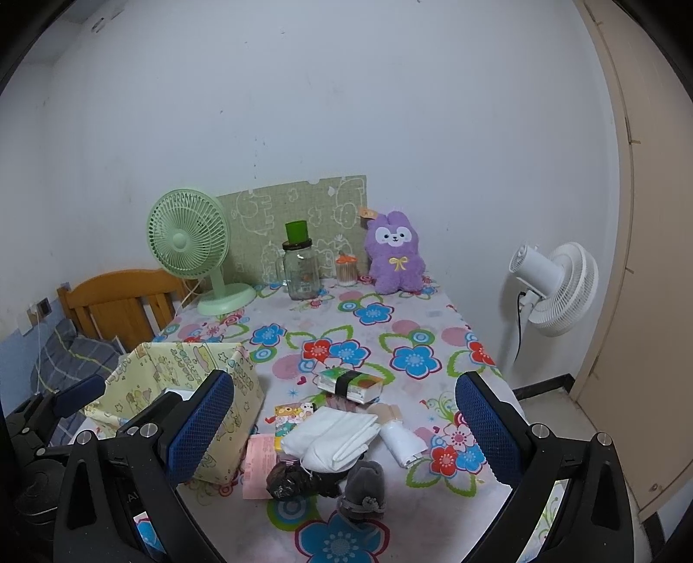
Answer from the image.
<question>How far off is the tissue pack @ [292, 415] from whoever took this picture (inches)?</question>
<answer>about 11.6 inches</answer>
<question>Depth reading at the purple plush @ [394, 259] (inches)?</question>
<answer>about 24.4 inches</answer>
<question>Let me know the depth of the spot at pixel [299, 251]. Give it in inches.</question>
<answer>about 24.0 inches</answer>
<question>What distance is there between the black bag @ [287, 481] and the spot at pixel [299, 251] (inches)?</question>
<answer>about 19.6 inches</answer>
